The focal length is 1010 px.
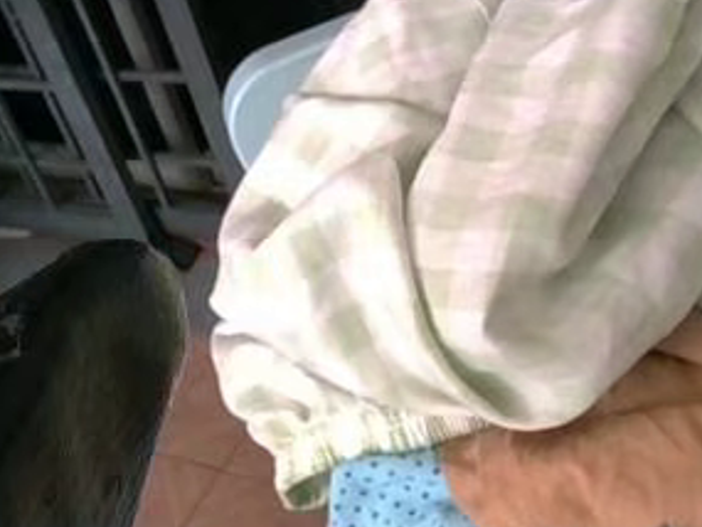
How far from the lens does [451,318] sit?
0.297 metres

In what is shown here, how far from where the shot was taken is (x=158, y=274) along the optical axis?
0.101m

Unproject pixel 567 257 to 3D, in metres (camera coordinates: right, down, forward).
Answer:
(0.064, -0.002, 0.289)

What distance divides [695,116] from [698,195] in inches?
0.94

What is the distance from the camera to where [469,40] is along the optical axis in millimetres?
359

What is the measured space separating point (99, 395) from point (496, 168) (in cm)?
22.7

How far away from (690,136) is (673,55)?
2.5 cm

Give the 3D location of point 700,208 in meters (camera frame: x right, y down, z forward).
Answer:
(0.105, -0.017, 0.290)

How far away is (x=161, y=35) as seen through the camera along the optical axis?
4.234 ft

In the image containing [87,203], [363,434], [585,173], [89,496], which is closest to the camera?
[89,496]

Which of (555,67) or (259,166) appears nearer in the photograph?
(555,67)

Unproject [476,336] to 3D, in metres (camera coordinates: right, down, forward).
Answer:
(0.037, 0.021, 0.289)

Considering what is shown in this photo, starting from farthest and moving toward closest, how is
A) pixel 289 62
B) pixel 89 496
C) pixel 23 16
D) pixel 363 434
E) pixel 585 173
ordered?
1. pixel 23 16
2. pixel 289 62
3. pixel 363 434
4. pixel 585 173
5. pixel 89 496

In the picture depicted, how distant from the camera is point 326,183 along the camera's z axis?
1.129ft

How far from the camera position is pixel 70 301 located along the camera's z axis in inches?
3.27

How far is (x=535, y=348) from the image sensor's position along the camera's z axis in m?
0.288

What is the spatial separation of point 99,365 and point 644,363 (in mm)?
251

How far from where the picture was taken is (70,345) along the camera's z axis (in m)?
0.079

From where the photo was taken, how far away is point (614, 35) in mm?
280

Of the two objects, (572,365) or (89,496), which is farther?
(572,365)

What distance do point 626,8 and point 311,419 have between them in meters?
0.181

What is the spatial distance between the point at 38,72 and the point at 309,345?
1136 mm

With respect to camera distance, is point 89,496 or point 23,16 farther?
point 23,16
